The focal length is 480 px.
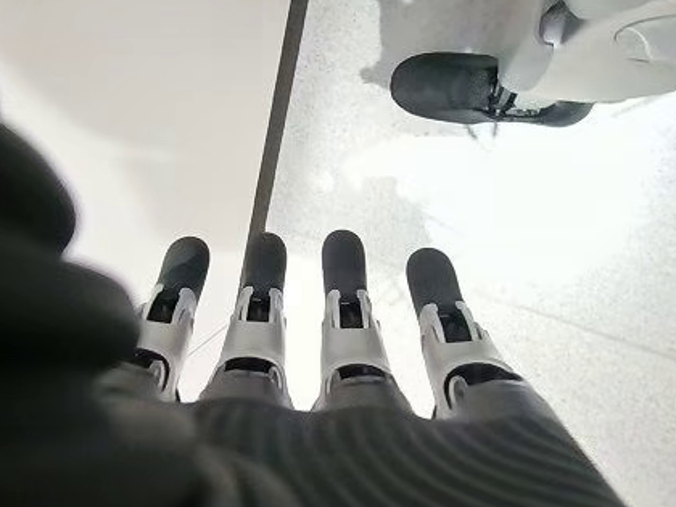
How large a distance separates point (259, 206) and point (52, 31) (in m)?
0.288

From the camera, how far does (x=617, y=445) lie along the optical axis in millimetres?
519

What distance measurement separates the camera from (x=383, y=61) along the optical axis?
490 millimetres

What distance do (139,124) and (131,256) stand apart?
9.3 cm

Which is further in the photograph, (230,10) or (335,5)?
(335,5)

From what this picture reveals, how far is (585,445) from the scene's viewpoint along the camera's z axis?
0.528m

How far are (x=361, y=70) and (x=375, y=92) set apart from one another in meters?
0.027

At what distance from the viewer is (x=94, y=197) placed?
0.904 feet

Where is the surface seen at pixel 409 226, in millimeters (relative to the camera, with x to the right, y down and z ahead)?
(74, -29, 524)

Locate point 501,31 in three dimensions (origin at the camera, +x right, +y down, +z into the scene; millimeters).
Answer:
(144, -200, 457)

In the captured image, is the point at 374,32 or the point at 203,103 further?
the point at 374,32

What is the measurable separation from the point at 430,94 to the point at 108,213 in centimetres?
30.8

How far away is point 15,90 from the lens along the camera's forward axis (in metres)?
0.209

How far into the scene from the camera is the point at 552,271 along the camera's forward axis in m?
0.497

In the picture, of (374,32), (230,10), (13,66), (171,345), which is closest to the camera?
(171,345)

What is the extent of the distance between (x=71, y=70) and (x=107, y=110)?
33 millimetres

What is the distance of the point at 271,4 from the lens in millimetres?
396

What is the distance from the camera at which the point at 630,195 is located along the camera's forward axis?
465mm

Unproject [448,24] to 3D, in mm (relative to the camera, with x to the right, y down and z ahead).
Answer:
(101, -214, 468)

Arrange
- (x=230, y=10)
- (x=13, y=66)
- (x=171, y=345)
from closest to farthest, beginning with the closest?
(x=171, y=345) → (x=13, y=66) → (x=230, y=10)

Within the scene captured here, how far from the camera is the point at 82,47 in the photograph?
0.237 meters

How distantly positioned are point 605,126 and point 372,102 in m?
0.208
